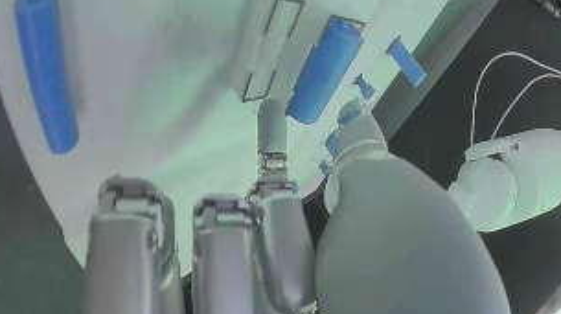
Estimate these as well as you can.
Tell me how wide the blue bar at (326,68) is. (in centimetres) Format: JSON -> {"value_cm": 2.1}
